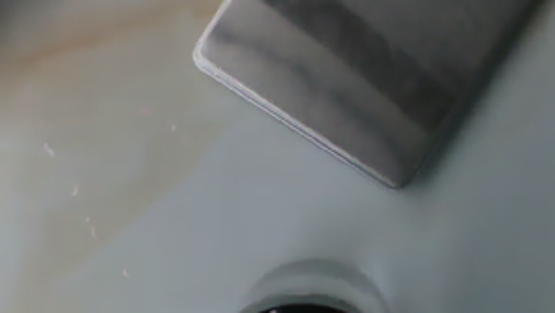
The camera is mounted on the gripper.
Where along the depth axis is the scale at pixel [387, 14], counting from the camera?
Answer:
33.9 centimeters
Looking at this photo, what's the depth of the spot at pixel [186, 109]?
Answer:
35.9 centimeters
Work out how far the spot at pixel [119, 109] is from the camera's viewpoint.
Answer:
36.2 centimeters
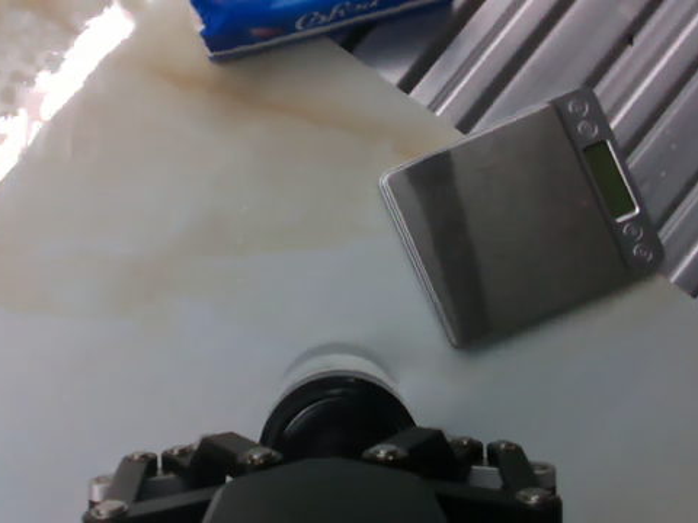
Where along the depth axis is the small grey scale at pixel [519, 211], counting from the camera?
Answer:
35.2 centimeters
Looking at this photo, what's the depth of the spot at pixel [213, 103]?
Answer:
36.2 centimeters
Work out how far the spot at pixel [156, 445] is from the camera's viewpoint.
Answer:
35.7 centimeters
